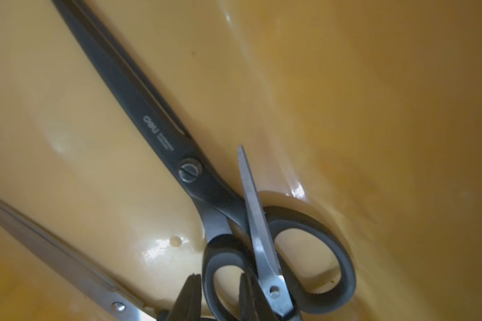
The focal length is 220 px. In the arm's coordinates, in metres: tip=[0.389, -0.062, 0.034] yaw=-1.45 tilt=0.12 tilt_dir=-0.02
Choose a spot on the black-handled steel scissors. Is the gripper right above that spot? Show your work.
Black-handled steel scissors: at (220, 204)
Going straight down, the gripper lands at: (223, 272)
Offset right in the image ≈ -0.002 m
Offset up in the image ≈ 0.032 m
Image right, in the arm's axes = (cos(yaw), sin(yaw)) = (cos(-1.45), sin(-1.45)) = (0.121, -0.993)
Image up, in the arm's axes = (-sin(yaw), cos(yaw)) = (0.993, 0.121)
Move = offset right × image right + offset up × image up = -0.002 × (0.121, -0.993) + 0.032 × (0.993, 0.121) = (0.032, 0.006) m
New position = tip + move = (0.389, -0.062) + (0.032, 0.006) = (0.421, -0.056) m
Length of the move = √(0.032² + 0.006²) = 0.033 m
Lined up (within 0.02 m)? 0.033 ≥ 0.02, so no
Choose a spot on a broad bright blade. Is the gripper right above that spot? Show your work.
Broad bright blade: at (87, 278)
Going straight down, the gripper lands at: (223, 272)
Offset right in the image ≈ -0.070 m
Offset up in the image ≈ -0.014 m
Image right, in the arm's axes = (cos(yaw), sin(yaw)) = (cos(-1.45), sin(-1.45)) = (0.121, -0.993)
Image up, in the arm's axes = (-sin(yaw), cos(yaw)) = (0.993, 0.121)
Move = offset right × image right + offset up × image up = -0.070 × (0.121, -0.993) + (-0.014) × (0.993, 0.121) = (-0.022, 0.068) m
New position = tip + move = (0.389, -0.062) + (-0.022, 0.068) = (0.367, 0.006) m
Length of the move = √((-0.022)² + 0.068²) = 0.071 m
Lined up (within 0.02 m)? 0.071 ≥ 0.02, so no
